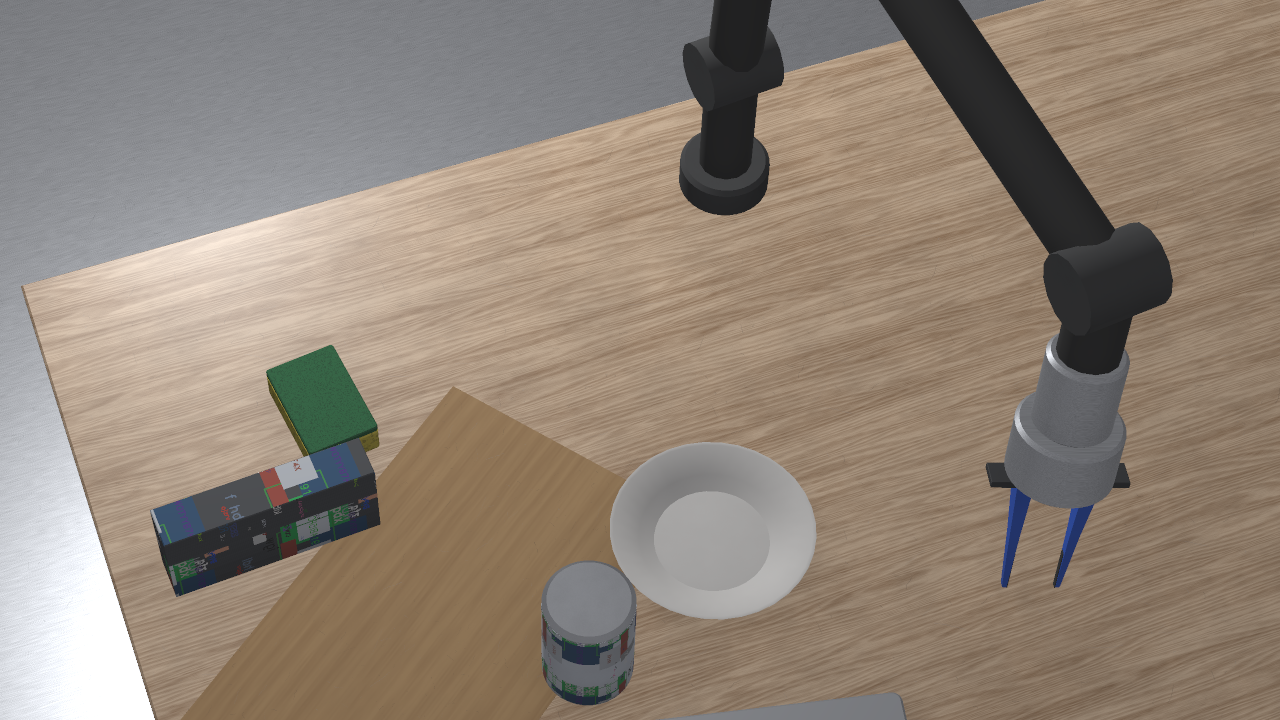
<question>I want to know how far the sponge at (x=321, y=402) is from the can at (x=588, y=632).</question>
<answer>about 0.36 m</answer>
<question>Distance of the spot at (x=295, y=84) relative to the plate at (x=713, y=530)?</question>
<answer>about 1.67 m</answer>
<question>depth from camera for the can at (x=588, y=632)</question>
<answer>about 1.95 m</answer>
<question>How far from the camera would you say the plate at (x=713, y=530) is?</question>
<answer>about 2.13 m</answer>
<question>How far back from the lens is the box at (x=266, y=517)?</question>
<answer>about 2.05 m</answer>
